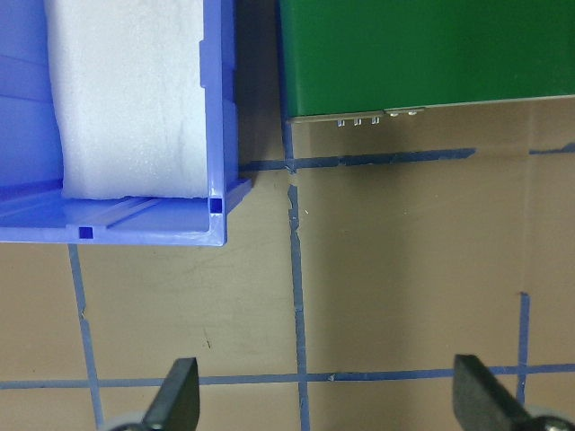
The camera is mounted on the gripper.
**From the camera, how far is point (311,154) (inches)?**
Somewhere near 16.6 in.

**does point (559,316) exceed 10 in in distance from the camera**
yes

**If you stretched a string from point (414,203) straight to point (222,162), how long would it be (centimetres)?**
approx 22.4 cm

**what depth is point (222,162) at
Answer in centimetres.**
Estimated at 28.7 cm.

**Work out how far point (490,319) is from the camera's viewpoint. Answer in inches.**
About 17.6 in from the camera.

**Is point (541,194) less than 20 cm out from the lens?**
no

